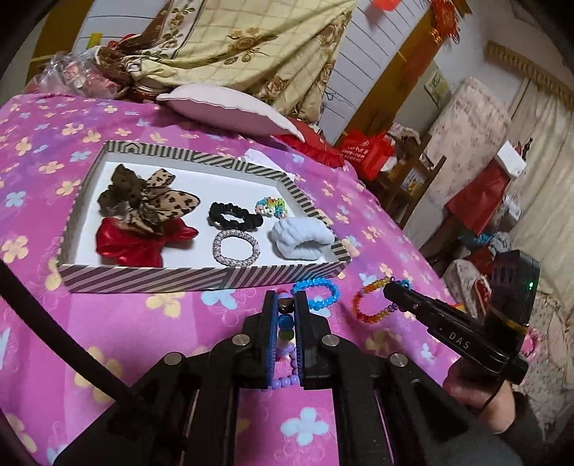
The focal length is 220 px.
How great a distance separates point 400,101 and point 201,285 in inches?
69.84

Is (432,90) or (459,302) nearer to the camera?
(459,302)

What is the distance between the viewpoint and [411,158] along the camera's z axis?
1.127 metres

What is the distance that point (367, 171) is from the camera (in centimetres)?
119.9

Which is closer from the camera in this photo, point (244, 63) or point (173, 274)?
point (173, 274)

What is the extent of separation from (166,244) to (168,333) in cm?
9.6

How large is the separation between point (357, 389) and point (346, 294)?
0.837ft

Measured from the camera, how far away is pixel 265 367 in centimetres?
6.8

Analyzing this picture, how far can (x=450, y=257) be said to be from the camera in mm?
1546

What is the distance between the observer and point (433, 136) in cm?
126.4

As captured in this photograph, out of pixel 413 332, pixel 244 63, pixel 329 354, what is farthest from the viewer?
pixel 244 63

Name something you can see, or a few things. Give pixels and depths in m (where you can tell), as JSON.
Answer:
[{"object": "blue bead bracelet", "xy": [317, 291]}, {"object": "sparkly bracelet", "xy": [235, 247]}, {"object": "pink pillow", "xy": [229, 112], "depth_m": 0.459}, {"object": "fluffy white band", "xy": [300, 240]}, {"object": "striped box", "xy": [201, 277], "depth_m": 0.172}, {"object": "orange bead bracelet", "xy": [369, 302]}]

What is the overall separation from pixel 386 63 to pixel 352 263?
147.9cm

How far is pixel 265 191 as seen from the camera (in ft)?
1.305

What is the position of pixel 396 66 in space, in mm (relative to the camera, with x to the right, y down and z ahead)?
(753, -1196, 1018)

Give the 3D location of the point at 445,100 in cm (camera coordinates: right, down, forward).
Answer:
(147.2, -129.8, 133.7)

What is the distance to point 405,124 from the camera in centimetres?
142.0

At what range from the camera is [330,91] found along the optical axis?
3.579 feet
